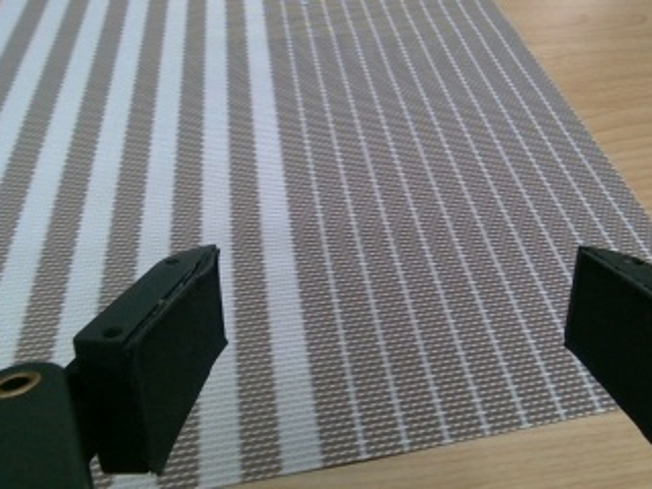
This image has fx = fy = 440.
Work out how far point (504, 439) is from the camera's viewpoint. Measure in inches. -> 5.1
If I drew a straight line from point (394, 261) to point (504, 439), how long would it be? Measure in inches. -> 2.7
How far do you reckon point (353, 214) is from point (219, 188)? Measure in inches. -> 2.2
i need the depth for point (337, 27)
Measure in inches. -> 10.2
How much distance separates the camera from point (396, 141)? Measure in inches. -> 8.0
